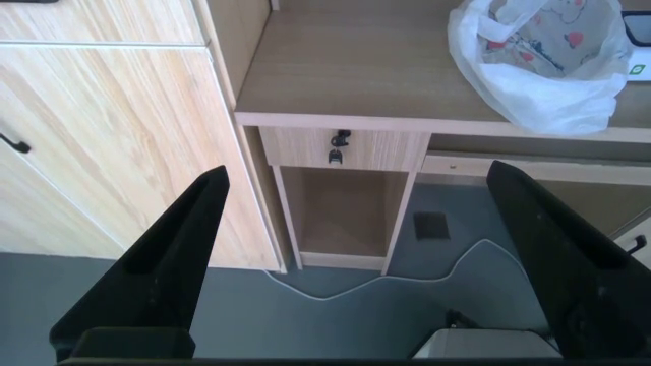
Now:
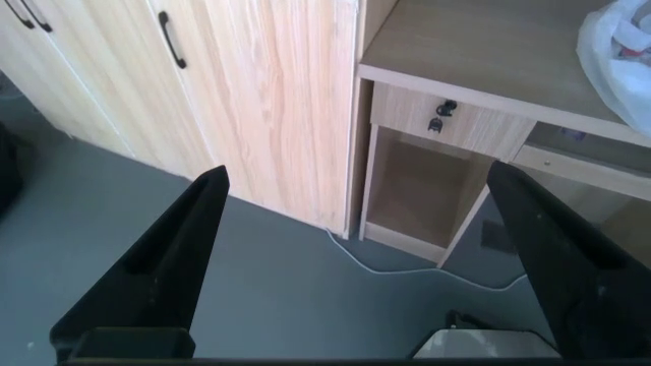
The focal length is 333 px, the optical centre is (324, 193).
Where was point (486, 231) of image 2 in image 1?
[418, 224]
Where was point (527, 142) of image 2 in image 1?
[428, 152]
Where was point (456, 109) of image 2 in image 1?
[350, 136]
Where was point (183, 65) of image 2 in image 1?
[26, 149]
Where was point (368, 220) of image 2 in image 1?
[302, 250]
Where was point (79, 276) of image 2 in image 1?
out of view
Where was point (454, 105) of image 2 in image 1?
[347, 133]
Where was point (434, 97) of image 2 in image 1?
[325, 129]
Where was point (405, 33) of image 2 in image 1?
[279, 63]
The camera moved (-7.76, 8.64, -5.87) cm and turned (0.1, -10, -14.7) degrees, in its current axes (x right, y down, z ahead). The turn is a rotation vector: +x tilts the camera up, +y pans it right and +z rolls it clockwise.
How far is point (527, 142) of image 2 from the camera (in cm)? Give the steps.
Match in image 1: (428, 152)
Lens distortion: small
Corrected for the turn = (428, 152) rotated by (-0.1, 10, 14.7) degrees = (503, 187)
Disparity in y = 187 - 142 = 45 px
Pixels from centre = 187 - 193 = -6 px
Depth = (focal length · move down - pixels from centre · move ahead) / disparity = (333 · 8.64 - (-6) · (-5.87)) / 45 = (2877.12 - 35.22) / 45 = 2841.9 / 45 = 63.2 cm
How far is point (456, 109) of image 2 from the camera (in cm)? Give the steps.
Match in image 1: (350, 136)
Lens distortion: small
Corrected for the turn = (350, 136) rotated by (-0.1, 10, 14.7) degrees = (423, 151)
Disparity in y = 151 - 109 = 42 px
Pixels from centre = 151 - 193 = -42 px
Depth = (focal length · move down - pixels from centre · move ahead) / disparity = (333 · 8.64 - (-42) · (-5.87)) / 42 = (2877.12 - 246.54) / 42 = 2630.58 / 42 = 62.6 cm
